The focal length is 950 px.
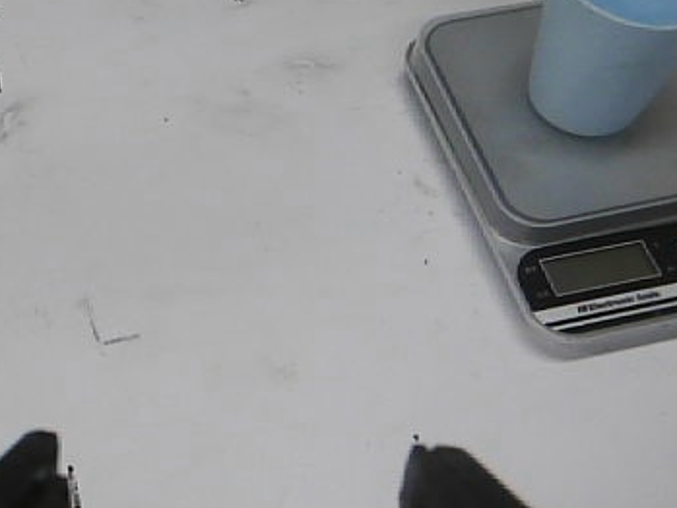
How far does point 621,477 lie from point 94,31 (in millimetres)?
372

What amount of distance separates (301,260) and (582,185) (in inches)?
5.52

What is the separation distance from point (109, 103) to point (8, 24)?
8.7 centimetres

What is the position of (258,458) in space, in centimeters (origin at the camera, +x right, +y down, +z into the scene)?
(-3.5, 8.9, 41.1)

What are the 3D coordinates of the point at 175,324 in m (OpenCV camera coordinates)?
(-0.077, 0.034, 0.445)

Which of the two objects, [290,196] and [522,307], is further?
[290,196]

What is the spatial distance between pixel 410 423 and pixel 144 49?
270mm

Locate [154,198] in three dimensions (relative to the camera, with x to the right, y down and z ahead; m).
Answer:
(-0.095, -0.029, 0.487)

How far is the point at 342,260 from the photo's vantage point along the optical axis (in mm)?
477

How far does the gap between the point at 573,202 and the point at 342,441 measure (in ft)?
0.526

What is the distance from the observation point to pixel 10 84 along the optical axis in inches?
20.54

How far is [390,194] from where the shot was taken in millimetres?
505

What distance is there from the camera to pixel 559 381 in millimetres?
451

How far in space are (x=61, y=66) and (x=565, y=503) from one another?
1.154ft

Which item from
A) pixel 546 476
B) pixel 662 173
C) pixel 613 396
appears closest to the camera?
pixel 546 476

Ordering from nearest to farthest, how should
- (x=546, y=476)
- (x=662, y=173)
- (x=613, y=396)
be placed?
(x=546, y=476), (x=613, y=396), (x=662, y=173)

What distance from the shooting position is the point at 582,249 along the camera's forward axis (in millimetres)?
469

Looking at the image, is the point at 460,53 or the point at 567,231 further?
the point at 460,53

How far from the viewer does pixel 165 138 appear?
512 mm

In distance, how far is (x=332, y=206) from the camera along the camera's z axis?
1.629 feet

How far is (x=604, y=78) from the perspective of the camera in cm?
44.9

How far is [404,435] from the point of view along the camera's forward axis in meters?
0.426

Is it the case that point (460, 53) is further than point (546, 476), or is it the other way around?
point (460, 53)
